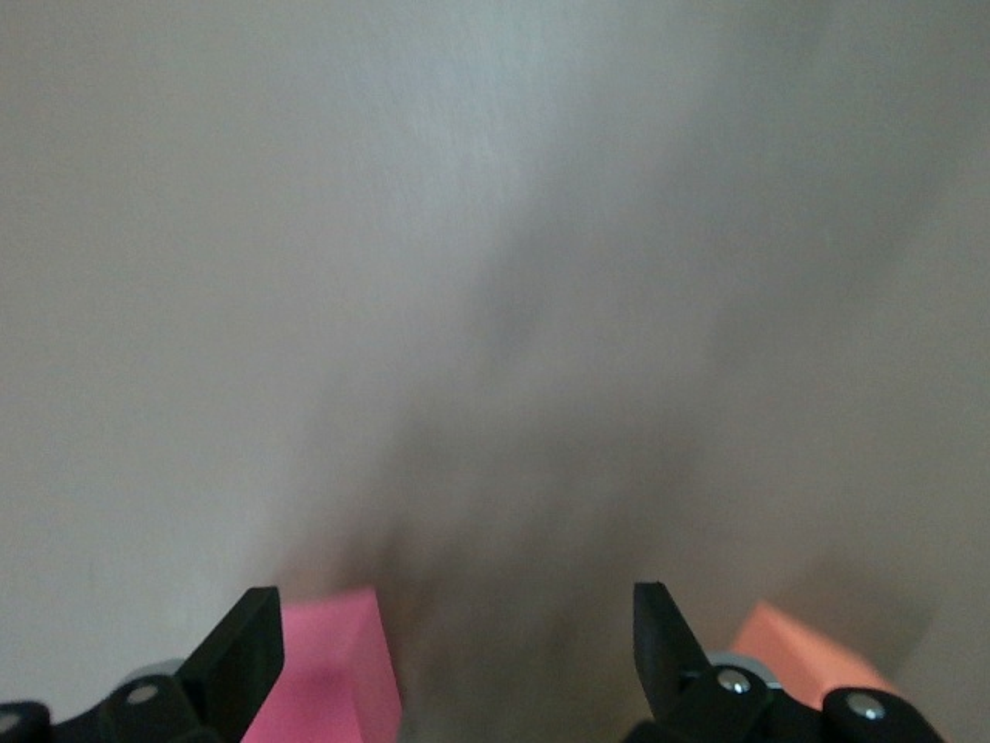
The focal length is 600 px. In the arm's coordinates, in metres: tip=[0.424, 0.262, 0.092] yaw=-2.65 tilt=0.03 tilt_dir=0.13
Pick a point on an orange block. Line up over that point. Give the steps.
Orange block: pixel (802, 657)
Where the gripper would land: (478, 486)
Error right in the picture ≈ 0.125 m
Error up in the picture ≈ -0.058 m
Picture right, in the arm's axes = (cos(yaw), sin(yaw)) = (cos(-2.65), sin(-2.65)) = (-0.882, -0.472)
Picture up, in the arm's axes = (-sin(yaw), cos(yaw)) = (0.472, -0.882)
Move = error right × picture right + error up × picture up = 0.125 × (-0.882, -0.472) + (-0.058) × (0.472, -0.882) = (-0.138, -0.008) m
Goal = tip + move = (0.424, 0.262) + (-0.138, -0.008) = (0.286, 0.254) m
Length of the move = √((-0.138)² + (-0.008)²) = 0.138 m
Already lined up (within 0.02 m)? 0.138 ≥ 0.02, so no
